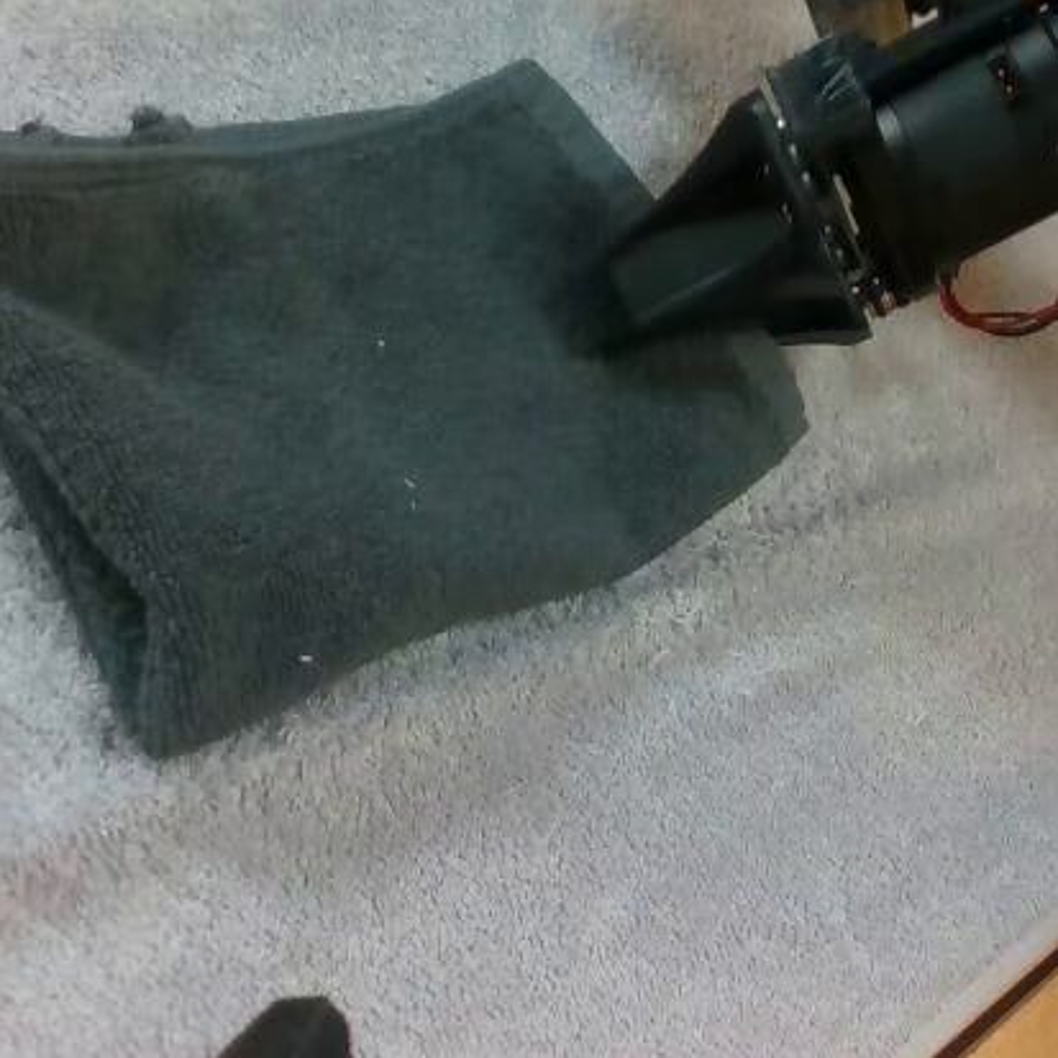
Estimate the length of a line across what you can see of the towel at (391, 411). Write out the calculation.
Physical span ≈ 13.3 cm
Edge pixels: (276, 124), (474, 619)
Span in the image = sqrt((474 - 276)^2 + (619 - 124)^2) = 533 px
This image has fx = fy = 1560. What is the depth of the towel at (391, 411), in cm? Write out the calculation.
Distance from the camera = focal length * physical span / span in the image = 1560 * 13.3 / 533 = 38.9 cm
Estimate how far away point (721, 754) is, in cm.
41.9
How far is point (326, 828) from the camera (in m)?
0.35
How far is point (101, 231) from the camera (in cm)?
34.8
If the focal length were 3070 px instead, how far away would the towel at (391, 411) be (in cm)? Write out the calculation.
Distance from the camera = focal length * physical span / span in the image = 3070 * 13.3 / 533 = 76.6 cm
